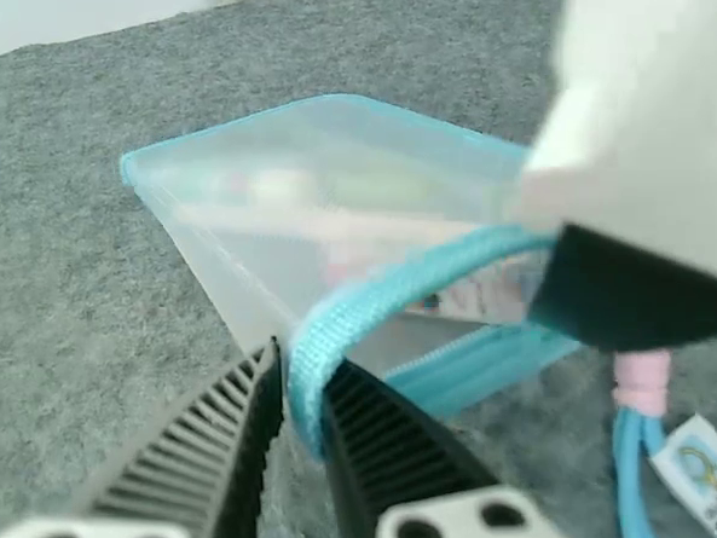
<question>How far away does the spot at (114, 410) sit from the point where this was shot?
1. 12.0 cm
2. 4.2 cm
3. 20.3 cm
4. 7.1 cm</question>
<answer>3</answer>
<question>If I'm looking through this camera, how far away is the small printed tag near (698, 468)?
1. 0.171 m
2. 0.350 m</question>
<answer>1</answer>
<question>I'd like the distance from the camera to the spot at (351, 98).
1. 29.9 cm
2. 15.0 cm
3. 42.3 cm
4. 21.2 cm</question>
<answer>1</answer>
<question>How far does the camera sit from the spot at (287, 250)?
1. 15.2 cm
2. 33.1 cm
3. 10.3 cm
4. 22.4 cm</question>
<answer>4</answer>
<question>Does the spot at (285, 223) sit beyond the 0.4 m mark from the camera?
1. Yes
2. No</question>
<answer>2</answer>
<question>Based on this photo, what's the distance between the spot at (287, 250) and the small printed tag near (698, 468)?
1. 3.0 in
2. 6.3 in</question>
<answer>2</answer>
